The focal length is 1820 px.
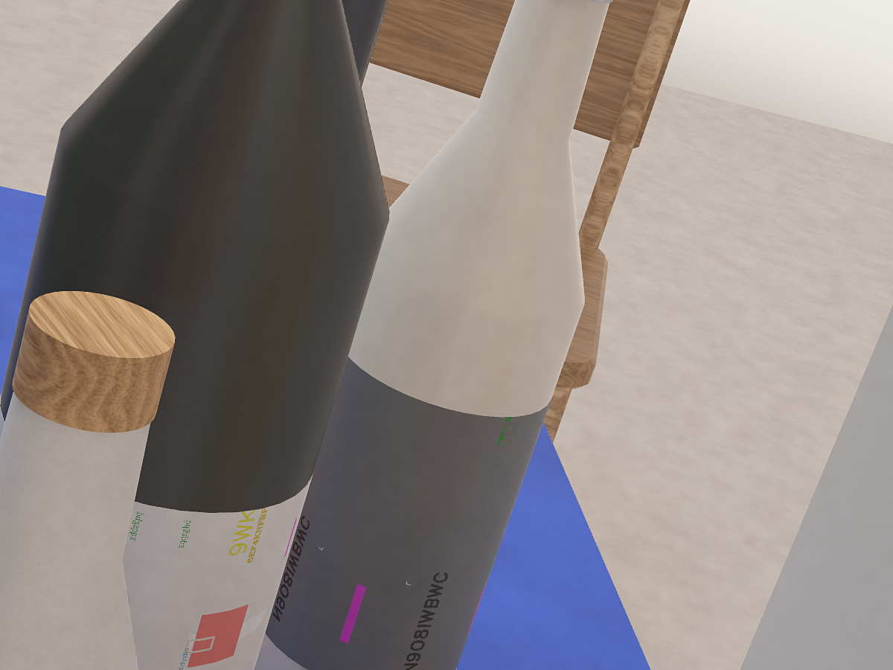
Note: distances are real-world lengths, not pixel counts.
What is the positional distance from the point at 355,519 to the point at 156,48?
208 mm

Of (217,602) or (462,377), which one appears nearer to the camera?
(217,602)

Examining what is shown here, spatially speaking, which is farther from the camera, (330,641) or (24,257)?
(24,257)

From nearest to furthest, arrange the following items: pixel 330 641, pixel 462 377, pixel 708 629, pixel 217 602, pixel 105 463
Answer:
pixel 105 463, pixel 217 602, pixel 462 377, pixel 330 641, pixel 708 629

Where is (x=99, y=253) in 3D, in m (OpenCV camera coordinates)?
(-0.085, -0.020, 0.447)

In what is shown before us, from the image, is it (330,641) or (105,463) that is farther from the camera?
(330,641)

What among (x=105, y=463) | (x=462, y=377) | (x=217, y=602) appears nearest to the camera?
(x=105, y=463)

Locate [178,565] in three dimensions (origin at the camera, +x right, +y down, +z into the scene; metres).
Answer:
(-0.070, 0.060, 0.475)

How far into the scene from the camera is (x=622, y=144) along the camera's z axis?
6.942 ft

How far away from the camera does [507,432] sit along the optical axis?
0.599 m

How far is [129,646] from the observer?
39.8 cm

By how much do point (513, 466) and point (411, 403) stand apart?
46 mm

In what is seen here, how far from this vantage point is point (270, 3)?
44.3 centimetres

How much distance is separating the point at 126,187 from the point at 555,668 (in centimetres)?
38.1

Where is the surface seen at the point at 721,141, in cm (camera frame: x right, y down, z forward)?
(74.2, -52.1, 492.0)

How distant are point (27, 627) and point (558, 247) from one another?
258 millimetres

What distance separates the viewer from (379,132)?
4.041 metres

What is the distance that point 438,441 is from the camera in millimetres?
592

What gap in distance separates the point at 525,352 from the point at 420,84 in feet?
13.105

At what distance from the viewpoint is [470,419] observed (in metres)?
0.590

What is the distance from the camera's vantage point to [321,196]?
44.9cm

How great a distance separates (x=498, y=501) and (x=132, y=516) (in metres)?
0.178

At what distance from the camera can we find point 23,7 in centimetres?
411.1
